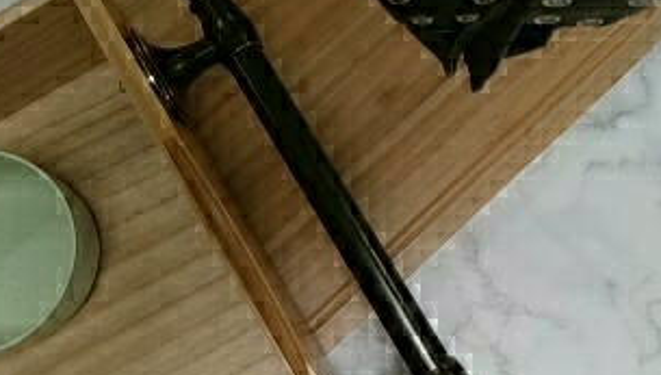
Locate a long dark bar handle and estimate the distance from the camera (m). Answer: (x=332, y=207), 0.35 meters
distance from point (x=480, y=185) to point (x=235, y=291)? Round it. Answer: 0.17 meters
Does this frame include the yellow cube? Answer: no
